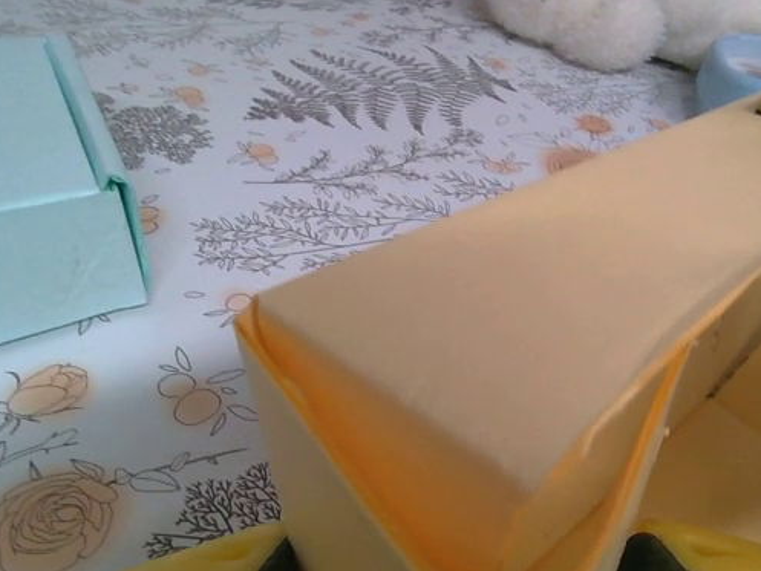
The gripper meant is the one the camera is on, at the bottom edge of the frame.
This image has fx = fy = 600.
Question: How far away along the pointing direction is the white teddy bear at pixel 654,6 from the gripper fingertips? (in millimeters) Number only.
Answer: 347

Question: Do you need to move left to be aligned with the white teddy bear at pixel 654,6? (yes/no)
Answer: No

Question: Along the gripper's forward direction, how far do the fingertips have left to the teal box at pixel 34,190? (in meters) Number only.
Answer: 0.083

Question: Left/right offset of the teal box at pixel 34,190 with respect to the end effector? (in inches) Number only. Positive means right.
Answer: -4.4

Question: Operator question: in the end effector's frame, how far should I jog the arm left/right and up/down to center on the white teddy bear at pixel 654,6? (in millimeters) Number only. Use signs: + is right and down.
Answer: (117, -91)

